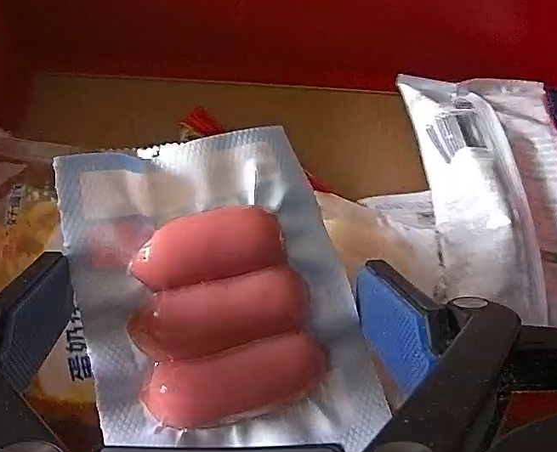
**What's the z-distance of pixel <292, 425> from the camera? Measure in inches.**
About 5.9 in from the camera.

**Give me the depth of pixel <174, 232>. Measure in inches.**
Roughly 5.8 in.

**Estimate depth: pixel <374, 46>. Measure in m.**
Close to 0.260 m.

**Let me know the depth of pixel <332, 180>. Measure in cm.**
I'd estimate 26.2 cm.

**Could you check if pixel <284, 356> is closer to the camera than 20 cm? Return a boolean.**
true

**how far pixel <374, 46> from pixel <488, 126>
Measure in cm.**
Estimated: 6.1 cm.

